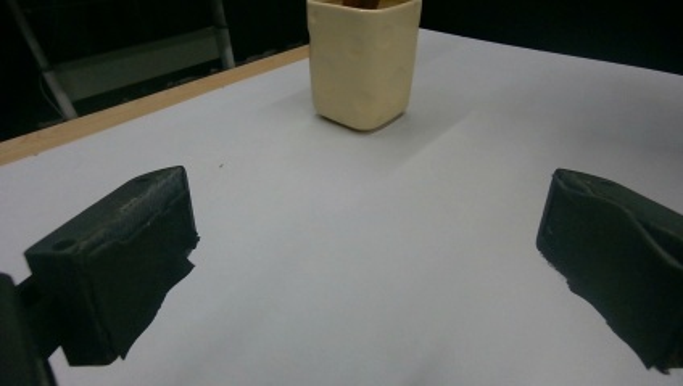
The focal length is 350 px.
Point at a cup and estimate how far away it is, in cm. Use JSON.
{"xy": [363, 39], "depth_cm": 28.4}
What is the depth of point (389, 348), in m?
0.175
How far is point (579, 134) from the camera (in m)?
0.344
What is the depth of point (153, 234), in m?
0.070
